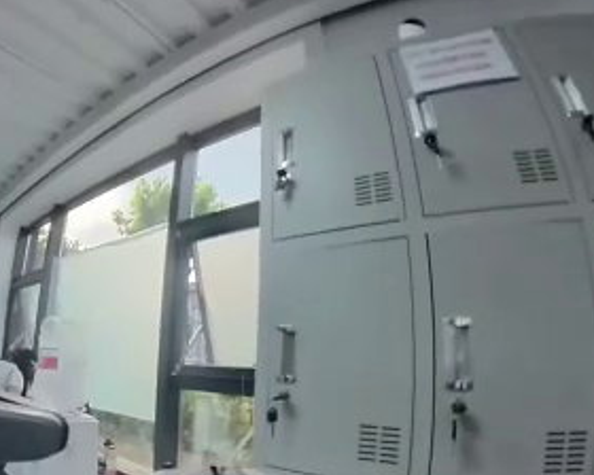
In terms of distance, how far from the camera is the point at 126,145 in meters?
2.038

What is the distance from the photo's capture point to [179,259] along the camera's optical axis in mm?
1703

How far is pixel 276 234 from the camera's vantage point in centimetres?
66.6

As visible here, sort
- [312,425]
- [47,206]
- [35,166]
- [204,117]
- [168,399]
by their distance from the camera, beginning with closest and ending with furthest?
[312,425], [168,399], [204,117], [35,166], [47,206]

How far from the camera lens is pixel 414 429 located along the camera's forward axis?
0.443 metres

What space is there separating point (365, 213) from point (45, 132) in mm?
2758

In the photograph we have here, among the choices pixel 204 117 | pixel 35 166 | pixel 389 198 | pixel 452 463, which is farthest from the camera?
pixel 35 166

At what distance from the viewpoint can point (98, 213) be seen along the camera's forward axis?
2312 mm

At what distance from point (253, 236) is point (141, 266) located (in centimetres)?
82.8

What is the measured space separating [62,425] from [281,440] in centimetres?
48.6

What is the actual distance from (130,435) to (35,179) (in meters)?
2.397

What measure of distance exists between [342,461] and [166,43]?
85.68 inches

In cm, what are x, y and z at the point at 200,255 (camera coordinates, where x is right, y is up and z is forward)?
(-53.7, -9.2, 174.3)

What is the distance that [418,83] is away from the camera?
661 mm

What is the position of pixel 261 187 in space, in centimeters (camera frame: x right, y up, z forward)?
(-7.6, 11.2, 72.3)

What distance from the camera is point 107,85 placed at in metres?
1.912

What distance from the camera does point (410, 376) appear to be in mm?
477

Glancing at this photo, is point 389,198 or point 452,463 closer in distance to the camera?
point 452,463

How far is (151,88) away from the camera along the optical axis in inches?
69.17

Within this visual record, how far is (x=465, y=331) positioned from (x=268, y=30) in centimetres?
164.4

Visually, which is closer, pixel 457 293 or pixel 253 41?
pixel 457 293

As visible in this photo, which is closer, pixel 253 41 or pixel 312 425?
pixel 312 425

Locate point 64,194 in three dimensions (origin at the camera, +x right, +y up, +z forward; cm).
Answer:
(-204.3, 48.7, 243.7)
